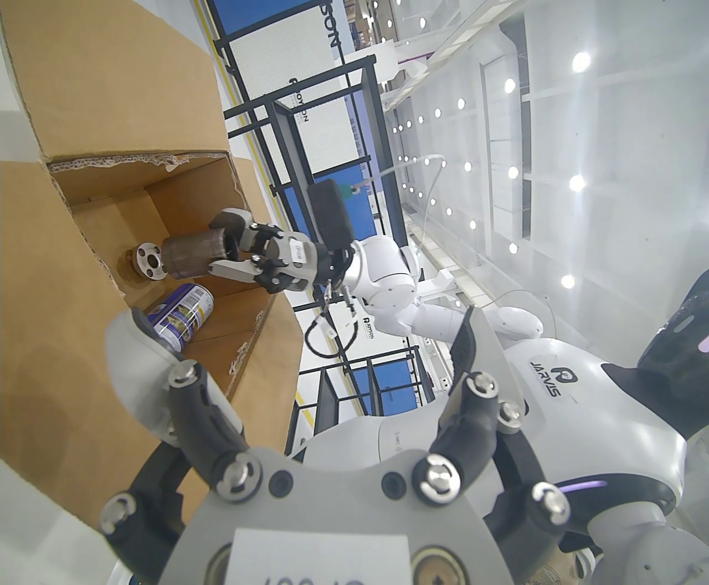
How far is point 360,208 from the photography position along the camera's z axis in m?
3.042

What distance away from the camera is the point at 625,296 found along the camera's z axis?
359.5 cm

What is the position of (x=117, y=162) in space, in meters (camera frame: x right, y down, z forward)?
(-0.173, -0.106, 0.196)

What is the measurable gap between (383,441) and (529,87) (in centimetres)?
564.1

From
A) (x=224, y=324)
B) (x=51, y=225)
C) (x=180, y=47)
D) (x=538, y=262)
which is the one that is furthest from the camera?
(x=538, y=262)

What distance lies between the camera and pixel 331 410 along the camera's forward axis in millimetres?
1749

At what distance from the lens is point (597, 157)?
3.384 meters

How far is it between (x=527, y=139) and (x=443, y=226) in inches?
102.73

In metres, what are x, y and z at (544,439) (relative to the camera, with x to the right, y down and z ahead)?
(0.283, 0.195, 0.348)

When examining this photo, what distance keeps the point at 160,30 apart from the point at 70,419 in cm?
33.9

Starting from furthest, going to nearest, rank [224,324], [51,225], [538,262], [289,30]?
1. [538,262]
2. [289,30]
3. [224,324]
4. [51,225]

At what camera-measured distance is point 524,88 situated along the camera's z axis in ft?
12.816

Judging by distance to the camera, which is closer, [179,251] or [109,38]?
[109,38]

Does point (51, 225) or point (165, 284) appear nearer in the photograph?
point (51, 225)

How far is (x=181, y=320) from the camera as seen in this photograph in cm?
34.9

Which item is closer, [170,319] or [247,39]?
[170,319]

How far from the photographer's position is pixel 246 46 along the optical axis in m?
2.362

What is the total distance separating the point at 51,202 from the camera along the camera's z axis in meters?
0.136

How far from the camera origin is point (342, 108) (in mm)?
2574

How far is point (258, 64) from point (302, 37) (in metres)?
0.475

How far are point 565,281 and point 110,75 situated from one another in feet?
19.147

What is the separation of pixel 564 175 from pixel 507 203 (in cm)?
106.9

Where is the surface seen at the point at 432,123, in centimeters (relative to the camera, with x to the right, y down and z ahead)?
(209.9, -388.6, 579.3)
